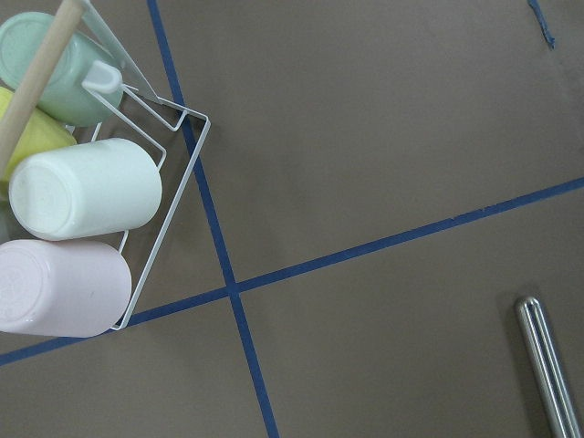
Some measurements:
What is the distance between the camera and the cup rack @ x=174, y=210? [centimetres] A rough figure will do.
approximately 43cm

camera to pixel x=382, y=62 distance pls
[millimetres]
approximately 455mm

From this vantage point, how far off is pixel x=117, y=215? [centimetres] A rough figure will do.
approximately 31cm

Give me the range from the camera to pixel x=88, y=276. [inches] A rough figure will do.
approximately 12in

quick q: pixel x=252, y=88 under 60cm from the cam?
yes

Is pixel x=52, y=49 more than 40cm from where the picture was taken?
no

